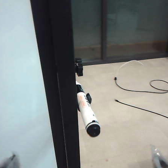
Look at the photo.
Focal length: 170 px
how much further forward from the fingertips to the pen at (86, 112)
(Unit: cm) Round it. roughly 10 centimetres
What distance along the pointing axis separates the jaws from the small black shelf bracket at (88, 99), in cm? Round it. roughly 13 centimetres
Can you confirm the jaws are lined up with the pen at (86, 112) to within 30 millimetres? no
